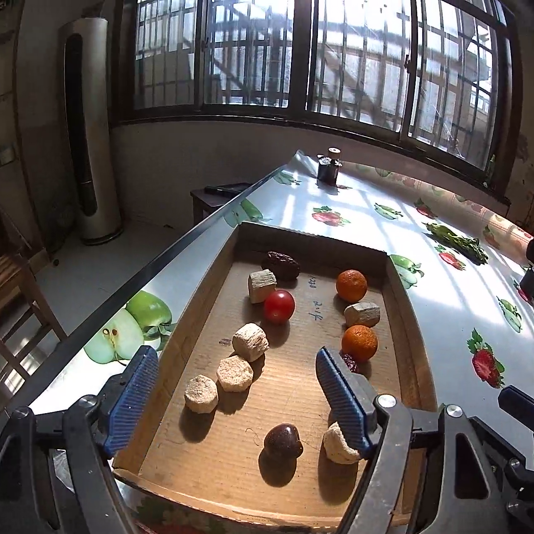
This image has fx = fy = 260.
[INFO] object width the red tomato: 28 millimeters
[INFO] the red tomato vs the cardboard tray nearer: the cardboard tray
